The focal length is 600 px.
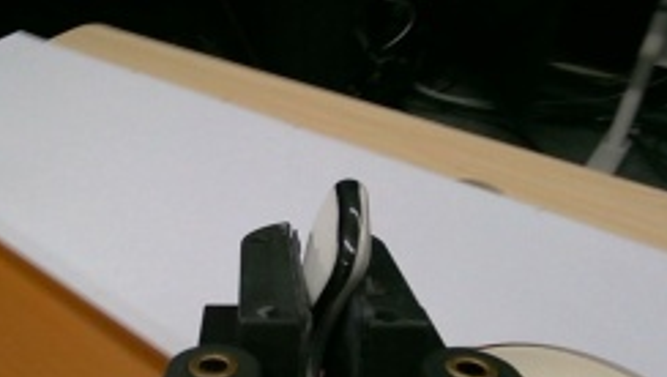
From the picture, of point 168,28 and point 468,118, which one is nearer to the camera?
point 168,28

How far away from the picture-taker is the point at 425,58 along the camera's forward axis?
1.895m

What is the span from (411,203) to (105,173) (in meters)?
0.233

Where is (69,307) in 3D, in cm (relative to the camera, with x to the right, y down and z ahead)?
(-15.5, 7.0, 33.0)

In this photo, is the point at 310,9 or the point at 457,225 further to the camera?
the point at 310,9

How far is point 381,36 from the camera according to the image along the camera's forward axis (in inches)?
70.02

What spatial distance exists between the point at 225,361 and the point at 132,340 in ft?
0.864

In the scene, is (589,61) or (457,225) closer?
(457,225)

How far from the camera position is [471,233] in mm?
399

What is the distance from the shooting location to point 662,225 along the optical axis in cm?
44.3

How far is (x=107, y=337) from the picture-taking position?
0.314 meters

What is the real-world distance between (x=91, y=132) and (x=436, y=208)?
296 mm

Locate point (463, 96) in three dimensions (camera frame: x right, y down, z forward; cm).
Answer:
(37.8, -27.0, 186.9)

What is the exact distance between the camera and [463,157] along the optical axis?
506 millimetres

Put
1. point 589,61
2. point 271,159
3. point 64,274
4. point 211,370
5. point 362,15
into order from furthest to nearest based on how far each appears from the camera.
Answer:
1. point 589,61
2. point 362,15
3. point 271,159
4. point 64,274
5. point 211,370

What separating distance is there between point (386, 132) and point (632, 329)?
25.8cm

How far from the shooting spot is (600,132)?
5.905ft

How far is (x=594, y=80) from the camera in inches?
77.99

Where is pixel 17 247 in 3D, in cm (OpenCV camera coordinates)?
(-21.5, 3.9, 37.7)

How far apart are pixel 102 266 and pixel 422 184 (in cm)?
23.0

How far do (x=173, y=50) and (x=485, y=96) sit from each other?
1290mm

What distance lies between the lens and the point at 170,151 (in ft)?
1.547

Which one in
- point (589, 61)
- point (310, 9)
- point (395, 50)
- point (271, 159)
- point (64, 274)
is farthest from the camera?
point (589, 61)
